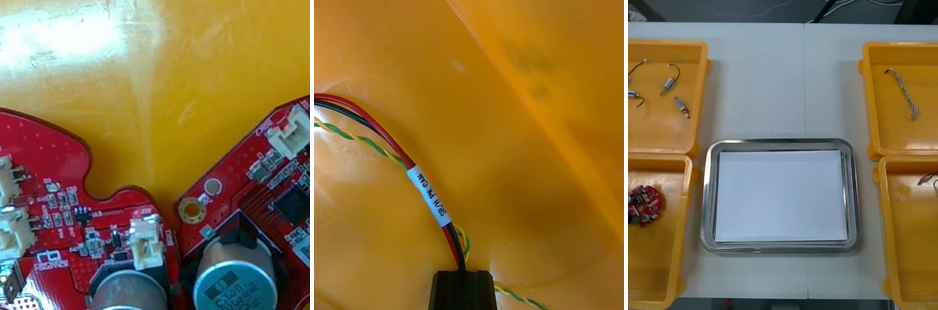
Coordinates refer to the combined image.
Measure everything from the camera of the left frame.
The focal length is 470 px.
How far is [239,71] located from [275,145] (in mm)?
22

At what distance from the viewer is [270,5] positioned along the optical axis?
100 mm

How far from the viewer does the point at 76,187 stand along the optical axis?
0.09m

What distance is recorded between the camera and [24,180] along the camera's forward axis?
0.09m

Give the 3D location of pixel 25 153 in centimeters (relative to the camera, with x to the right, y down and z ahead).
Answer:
(-2.5, 0.0, 9.3)

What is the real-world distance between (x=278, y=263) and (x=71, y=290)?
4.5 centimetres

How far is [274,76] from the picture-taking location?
0.332 ft

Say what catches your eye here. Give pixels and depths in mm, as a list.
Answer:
- yellow bin (30, 51): 105 mm

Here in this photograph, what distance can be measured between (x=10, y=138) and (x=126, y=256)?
0.108 ft

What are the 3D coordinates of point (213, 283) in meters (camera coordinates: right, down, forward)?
(0.011, 0.024, 0.084)

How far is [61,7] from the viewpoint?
0.10 metres

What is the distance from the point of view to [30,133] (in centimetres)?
9.2

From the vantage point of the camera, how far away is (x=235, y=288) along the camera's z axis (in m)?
0.08

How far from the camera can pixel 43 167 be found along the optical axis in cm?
9.4

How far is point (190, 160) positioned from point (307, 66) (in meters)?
0.03
